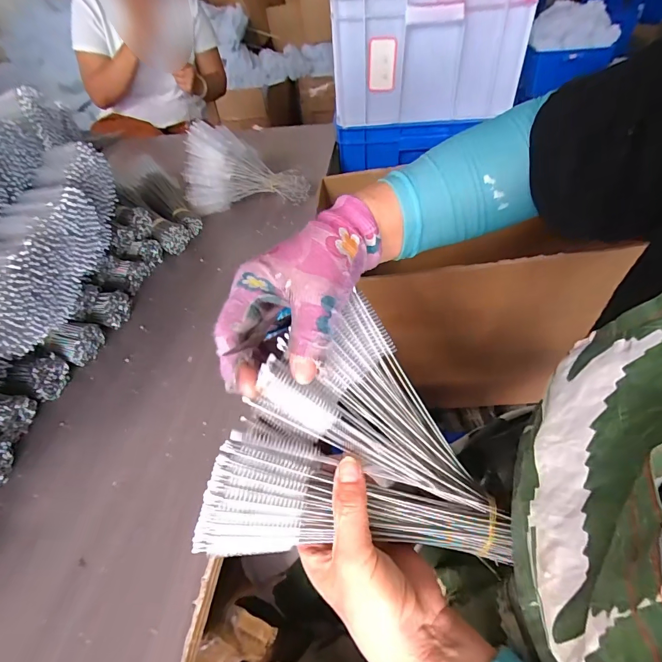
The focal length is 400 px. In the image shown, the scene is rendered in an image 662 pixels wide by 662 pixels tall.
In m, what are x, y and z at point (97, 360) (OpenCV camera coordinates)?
(-0.286, 0.036, 0.490)

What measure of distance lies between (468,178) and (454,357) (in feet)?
1.64

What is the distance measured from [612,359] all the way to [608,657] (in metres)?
0.12

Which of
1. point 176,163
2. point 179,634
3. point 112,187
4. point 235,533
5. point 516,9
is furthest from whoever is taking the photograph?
point 176,163

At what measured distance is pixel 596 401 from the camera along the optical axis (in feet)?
0.65

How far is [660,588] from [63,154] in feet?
2.00

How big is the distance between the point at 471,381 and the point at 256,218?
0.53m

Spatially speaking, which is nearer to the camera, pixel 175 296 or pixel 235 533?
pixel 235 533

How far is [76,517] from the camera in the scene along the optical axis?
34.1cm

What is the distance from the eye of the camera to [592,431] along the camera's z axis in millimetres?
196

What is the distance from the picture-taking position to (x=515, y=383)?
2.643ft

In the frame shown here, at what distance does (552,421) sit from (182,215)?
25.56 inches

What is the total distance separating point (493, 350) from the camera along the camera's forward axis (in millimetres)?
726

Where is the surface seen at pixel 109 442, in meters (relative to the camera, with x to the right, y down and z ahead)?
(-0.221, 0.111, 0.398)

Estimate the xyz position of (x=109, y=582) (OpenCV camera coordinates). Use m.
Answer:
(-0.169, 0.192, 0.305)

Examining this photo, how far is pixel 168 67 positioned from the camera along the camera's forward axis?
1239 millimetres

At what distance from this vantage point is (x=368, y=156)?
38.04 inches

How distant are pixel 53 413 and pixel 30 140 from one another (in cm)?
31.9

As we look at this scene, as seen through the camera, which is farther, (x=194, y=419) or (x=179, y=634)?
(x=194, y=419)

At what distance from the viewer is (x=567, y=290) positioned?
1.985ft

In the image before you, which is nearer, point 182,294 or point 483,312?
point 182,294

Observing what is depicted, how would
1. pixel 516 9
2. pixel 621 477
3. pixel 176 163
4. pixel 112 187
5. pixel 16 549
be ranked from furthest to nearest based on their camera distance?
1. pixel 176 163
2. pixel 516 9
3. pixel 112 187
4. pixel 16 549
5. pixel 621 477

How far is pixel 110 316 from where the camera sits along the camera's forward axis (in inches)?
20.18
